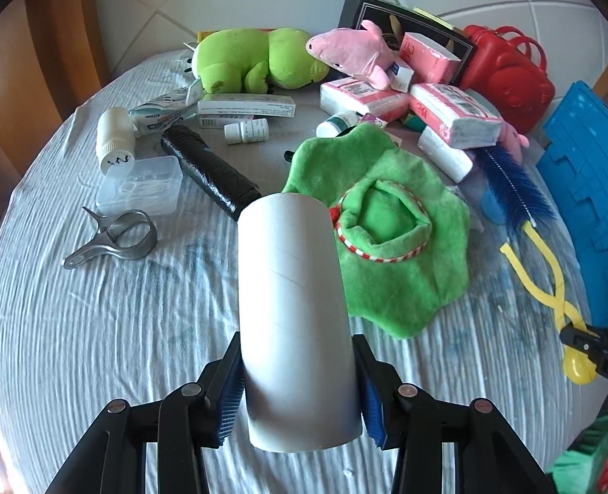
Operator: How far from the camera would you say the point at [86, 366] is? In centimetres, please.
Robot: It's roughly 15.5 centimetres from the lens.
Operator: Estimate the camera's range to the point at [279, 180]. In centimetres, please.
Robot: The depth is 27.8 centimetres.
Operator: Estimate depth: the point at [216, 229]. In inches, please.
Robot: Looks like 9.4 inches.
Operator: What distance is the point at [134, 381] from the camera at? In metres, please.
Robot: I'd say 0.161 metres.
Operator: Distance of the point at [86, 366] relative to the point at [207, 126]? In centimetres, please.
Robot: About 30.8 centimetres.
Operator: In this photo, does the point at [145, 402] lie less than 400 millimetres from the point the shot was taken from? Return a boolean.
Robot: True
